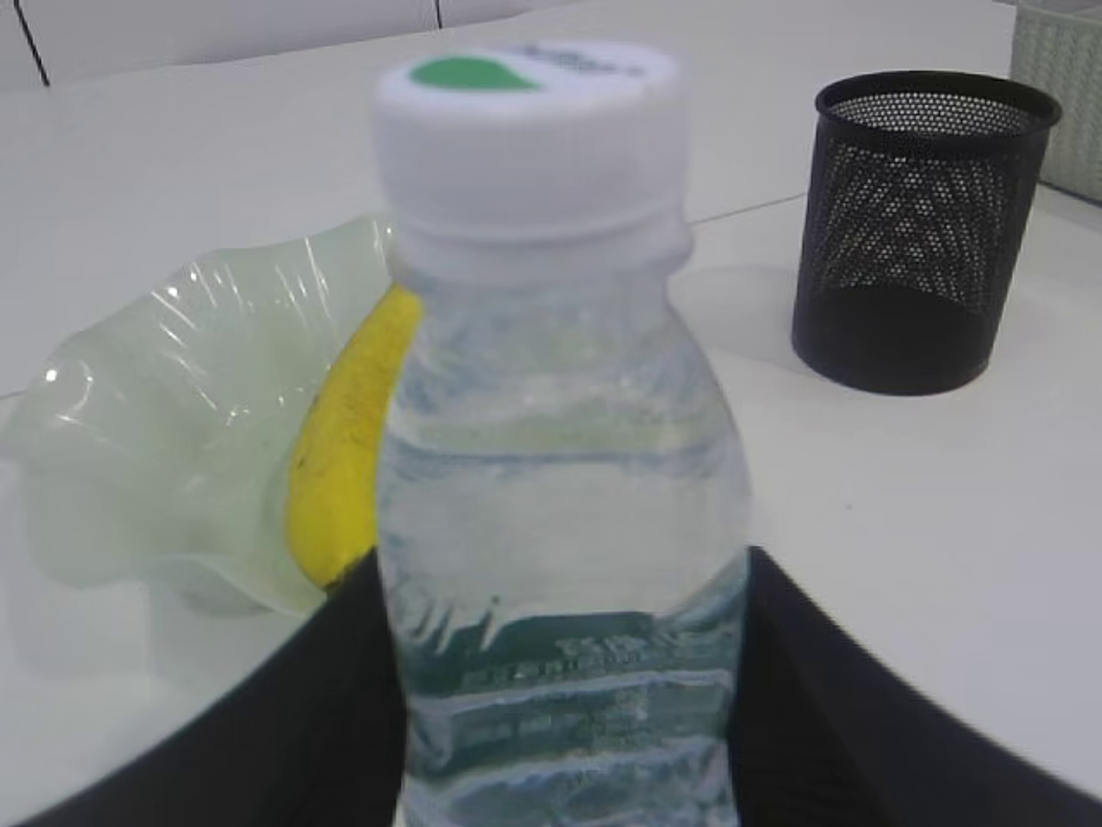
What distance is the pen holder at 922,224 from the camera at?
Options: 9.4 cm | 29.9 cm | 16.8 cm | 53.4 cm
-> 29.9 cm
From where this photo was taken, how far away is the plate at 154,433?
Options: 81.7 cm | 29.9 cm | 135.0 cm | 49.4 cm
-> 29.9 cm
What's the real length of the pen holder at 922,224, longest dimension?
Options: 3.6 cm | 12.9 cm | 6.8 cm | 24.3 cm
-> 12.9 cm
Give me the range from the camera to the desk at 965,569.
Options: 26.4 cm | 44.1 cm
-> 26.4 cm
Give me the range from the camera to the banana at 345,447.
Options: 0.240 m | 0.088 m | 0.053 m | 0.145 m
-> 0.240 m
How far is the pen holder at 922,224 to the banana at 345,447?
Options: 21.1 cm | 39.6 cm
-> 21.1 cm
